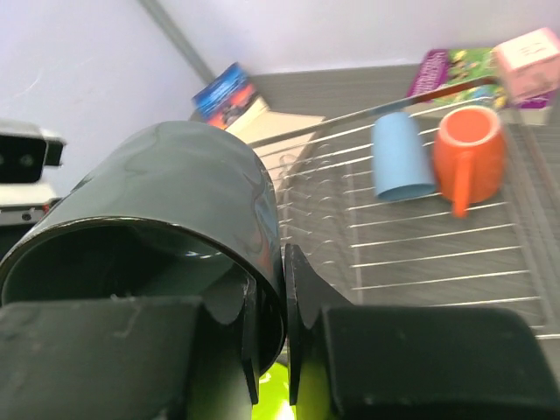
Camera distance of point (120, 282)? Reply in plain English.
Maybe 0.142 m.
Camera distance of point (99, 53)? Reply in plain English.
Maybe 0.720 m.
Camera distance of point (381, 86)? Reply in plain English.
Maybe 0.637 m.
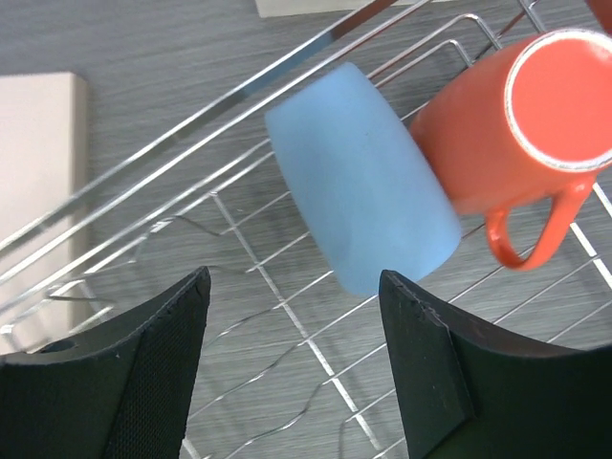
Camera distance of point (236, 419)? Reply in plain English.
Maybe 0.286 m.
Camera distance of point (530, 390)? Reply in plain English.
Maybe 0.055 m.
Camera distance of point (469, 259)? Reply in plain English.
Maybe 0.276 m.
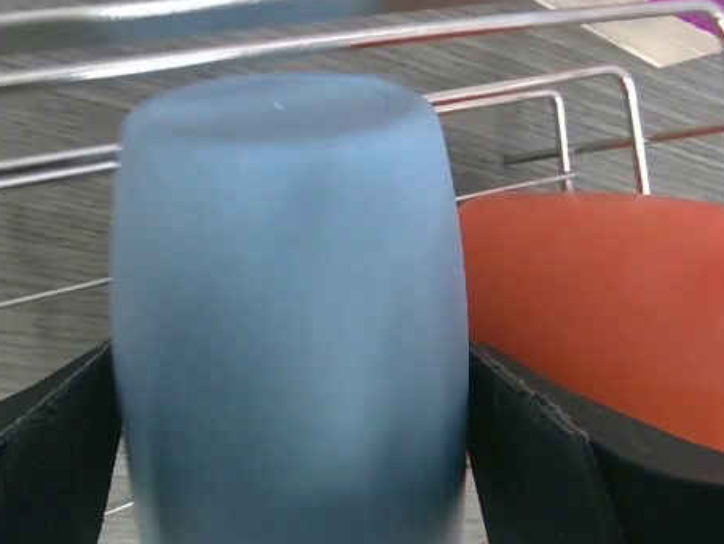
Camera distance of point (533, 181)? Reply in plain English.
Maybe 0.241 m.
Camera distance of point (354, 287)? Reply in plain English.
Maybe 0.099 m.
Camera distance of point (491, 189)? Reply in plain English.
Maybe 0.230 m.
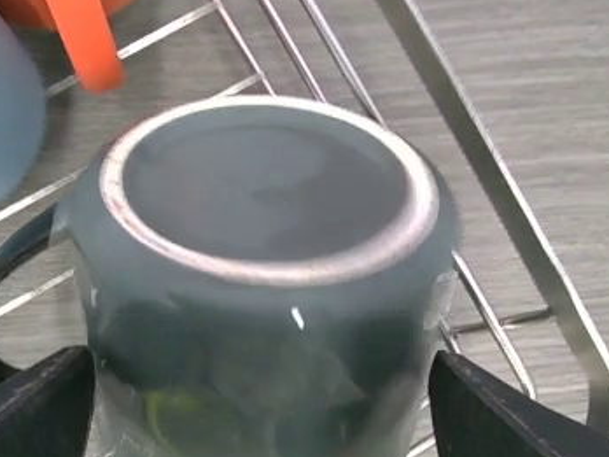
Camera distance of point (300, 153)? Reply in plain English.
Maybe 0.142 m.
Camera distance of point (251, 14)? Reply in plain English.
Maybe 0.277 m.
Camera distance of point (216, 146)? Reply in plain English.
Maybe 0.141 m.
